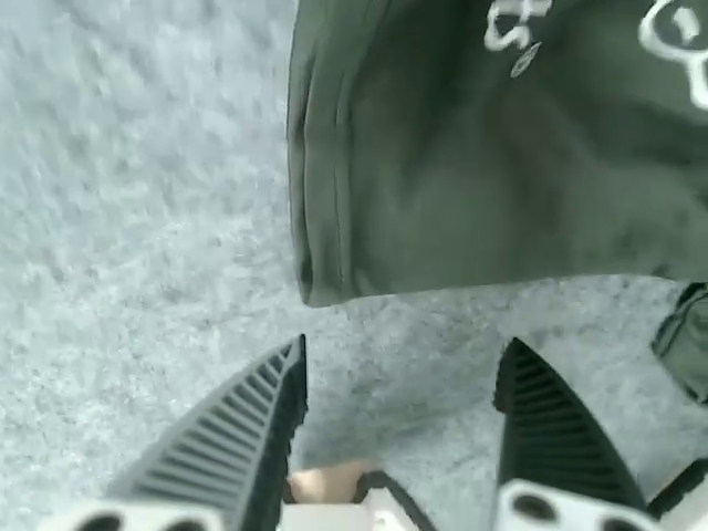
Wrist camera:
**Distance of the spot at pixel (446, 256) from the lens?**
181 millimetres

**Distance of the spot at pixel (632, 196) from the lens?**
172 millimetres

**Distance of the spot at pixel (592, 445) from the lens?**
88 millimetres

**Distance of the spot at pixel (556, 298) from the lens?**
200 millimetres

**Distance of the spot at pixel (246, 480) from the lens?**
83 millimetres

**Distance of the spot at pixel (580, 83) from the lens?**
157 millimetres

